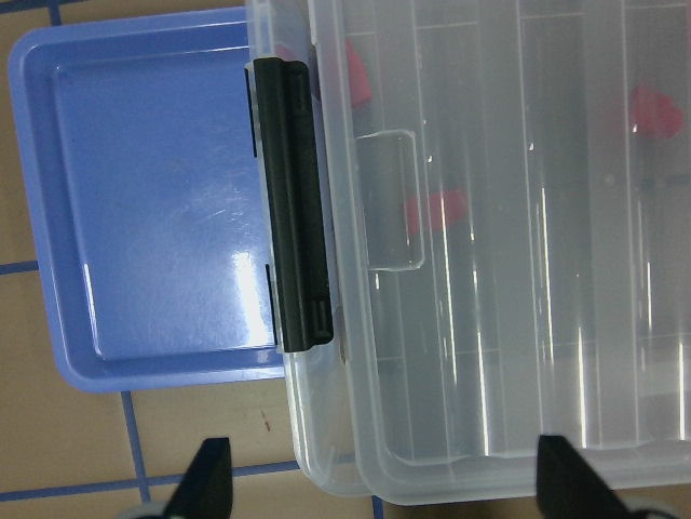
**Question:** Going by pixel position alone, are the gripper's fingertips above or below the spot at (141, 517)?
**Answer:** above

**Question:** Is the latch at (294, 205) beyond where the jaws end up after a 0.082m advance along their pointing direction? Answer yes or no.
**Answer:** yes

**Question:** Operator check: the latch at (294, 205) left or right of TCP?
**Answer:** left

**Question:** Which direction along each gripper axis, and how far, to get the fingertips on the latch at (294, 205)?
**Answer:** 0.046m left; 0.076m up; 0.154m forward

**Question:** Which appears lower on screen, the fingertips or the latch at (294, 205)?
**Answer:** the fingertips

